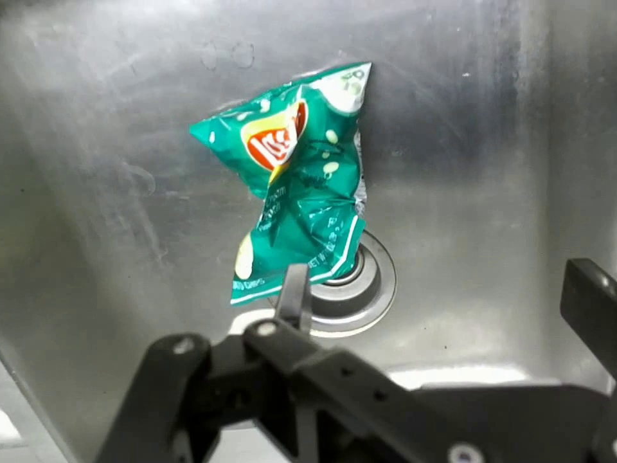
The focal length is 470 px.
### Which one is more in the foreground, the green packet at (312, 173) or the drain at (364, 308)?
the green packet

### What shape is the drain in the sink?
Round, with circular rings

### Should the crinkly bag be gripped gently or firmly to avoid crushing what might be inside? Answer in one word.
Gently

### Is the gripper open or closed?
The gripper is open.

### Checking: how far is the drain at (364, 308) from the green packet at (312, 173)?
~163 mm

### For the spot at pixel (140, 136) and the spot at pixel (387, 41), how much farther from the camera is the first?
~55 mm

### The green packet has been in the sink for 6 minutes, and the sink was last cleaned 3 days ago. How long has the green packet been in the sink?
The green packet has been in the sink for 6 minutes.

